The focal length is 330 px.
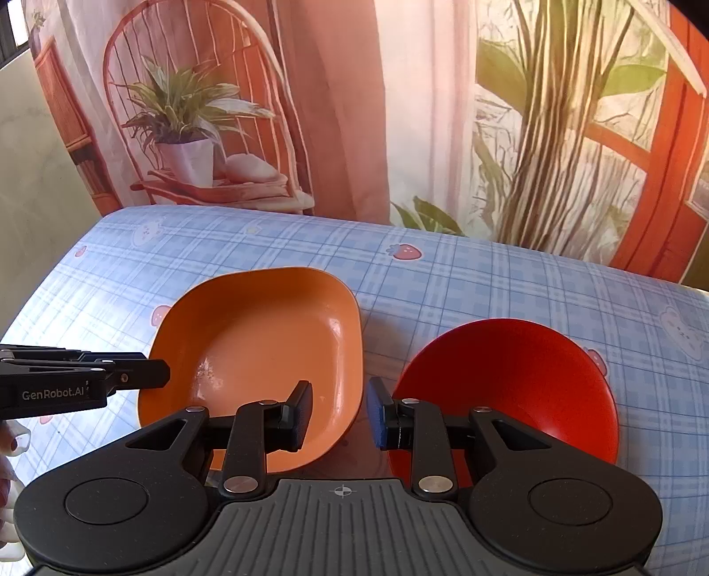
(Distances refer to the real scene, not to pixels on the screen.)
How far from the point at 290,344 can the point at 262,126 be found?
31.1cm

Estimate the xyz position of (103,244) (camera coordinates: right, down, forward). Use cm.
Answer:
(-34.1, -9.3, 37.7)

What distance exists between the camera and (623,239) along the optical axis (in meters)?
0.259

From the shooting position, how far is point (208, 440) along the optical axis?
7.7 centimetres

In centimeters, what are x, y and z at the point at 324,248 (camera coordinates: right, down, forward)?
(-1.7, -5.7, 30.4)

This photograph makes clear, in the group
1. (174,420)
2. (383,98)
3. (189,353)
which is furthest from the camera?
(383,98)

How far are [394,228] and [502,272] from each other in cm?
11.8

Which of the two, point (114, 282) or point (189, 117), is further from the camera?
point (189, 117)

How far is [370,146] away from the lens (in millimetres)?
347

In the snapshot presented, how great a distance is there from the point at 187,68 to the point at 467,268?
430 mm

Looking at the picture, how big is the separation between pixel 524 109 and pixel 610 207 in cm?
13.6

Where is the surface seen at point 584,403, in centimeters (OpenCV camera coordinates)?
(13.3, 5.2, 14.2)

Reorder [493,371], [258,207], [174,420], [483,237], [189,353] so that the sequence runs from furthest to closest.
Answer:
[258,207], [483,237], [189,353], [493,371], [174,420]

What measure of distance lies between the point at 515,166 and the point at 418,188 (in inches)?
4.68

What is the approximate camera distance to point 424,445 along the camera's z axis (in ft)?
0.231

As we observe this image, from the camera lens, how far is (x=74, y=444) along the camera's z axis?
0.633 feet

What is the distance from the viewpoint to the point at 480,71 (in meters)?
0.228

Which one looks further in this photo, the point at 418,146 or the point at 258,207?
the point at 258,207

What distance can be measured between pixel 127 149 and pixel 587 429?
76.8 cm

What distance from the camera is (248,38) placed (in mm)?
271

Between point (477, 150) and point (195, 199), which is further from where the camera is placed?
point (195, 199)

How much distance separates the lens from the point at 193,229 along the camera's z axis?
1.180 ft

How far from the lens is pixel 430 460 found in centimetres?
6.5
